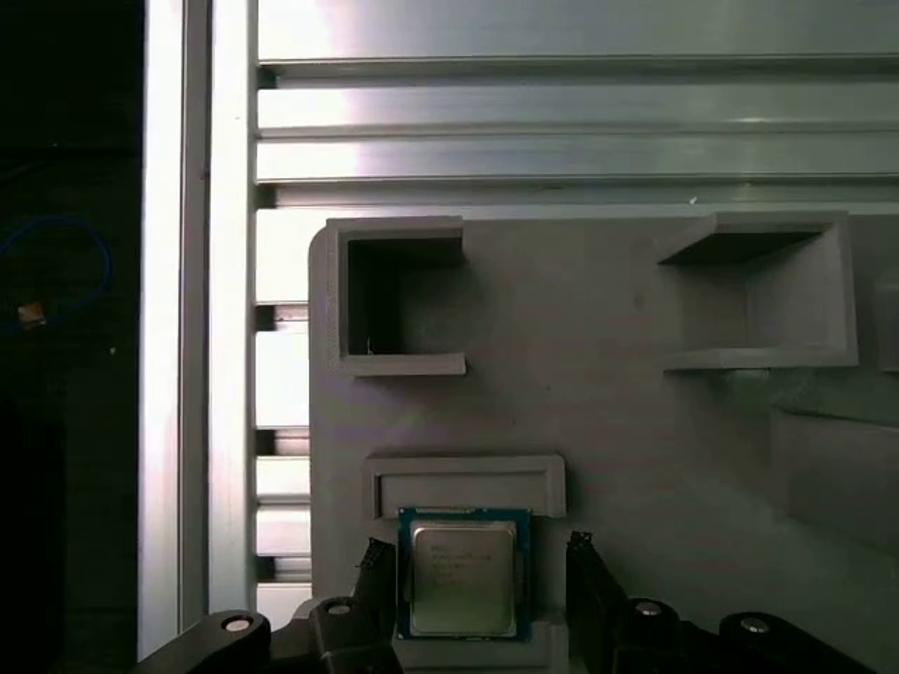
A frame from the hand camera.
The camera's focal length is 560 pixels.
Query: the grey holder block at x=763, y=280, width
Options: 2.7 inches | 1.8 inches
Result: 1.8 inches
